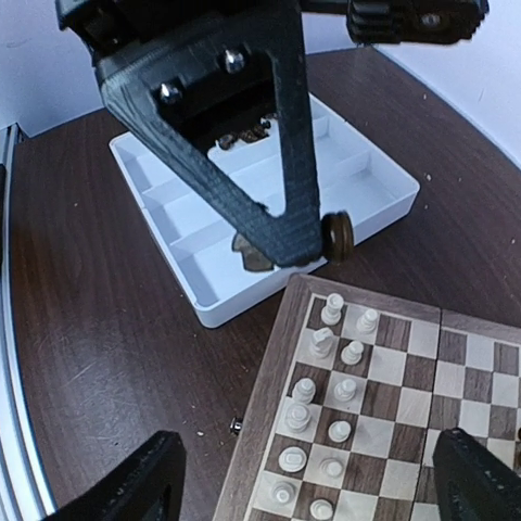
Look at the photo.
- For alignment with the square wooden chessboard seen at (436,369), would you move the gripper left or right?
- The square wooden chessboard is positioned to the gripper's right.
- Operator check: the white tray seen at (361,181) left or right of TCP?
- To reach the white tray, the hand has to go right.
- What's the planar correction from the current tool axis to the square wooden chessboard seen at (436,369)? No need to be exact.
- To center the square wooden chessboard seen at (436,369) on the tool axis, the gripper moves 11 cm right and 12 cm down.
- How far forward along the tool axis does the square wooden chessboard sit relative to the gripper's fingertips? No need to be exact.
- Along the gripper's pointing direction, the square wooden chessboard lies ahead of the fingertips by 17 cm.
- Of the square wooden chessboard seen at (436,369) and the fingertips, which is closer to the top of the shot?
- The square wooden chessboard seen at (436,369) is nearer the top of the shot than the fingertips.
